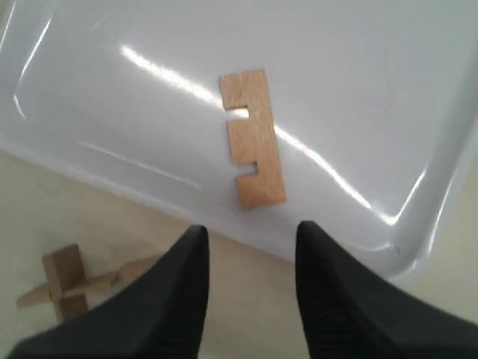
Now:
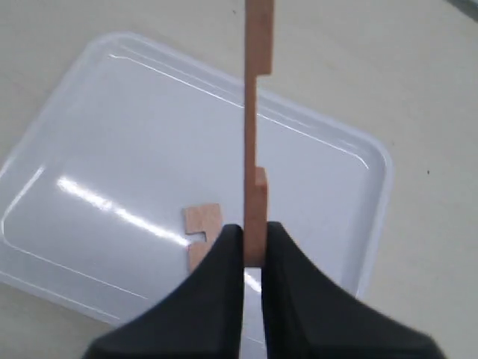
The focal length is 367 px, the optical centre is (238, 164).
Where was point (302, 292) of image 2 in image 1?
on the gripper
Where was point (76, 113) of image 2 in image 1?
out of view
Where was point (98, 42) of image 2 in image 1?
out of view
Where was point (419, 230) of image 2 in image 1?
out of view
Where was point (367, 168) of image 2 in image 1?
out of view
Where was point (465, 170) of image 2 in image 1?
out of view
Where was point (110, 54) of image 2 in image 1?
out of view
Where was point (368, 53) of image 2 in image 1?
out of view
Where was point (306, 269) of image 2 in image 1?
on the gripper
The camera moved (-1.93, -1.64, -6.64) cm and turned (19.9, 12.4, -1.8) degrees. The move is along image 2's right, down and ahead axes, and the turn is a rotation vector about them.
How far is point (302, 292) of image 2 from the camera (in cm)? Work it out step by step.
Same point in image 1: it moves with the camera, so can't triangulate
Depth ≈ 7.5 cm
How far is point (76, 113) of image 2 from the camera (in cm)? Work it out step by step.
Same point in image 1: out of view, so can't triangulate
Depth ≈ 28.3 cm
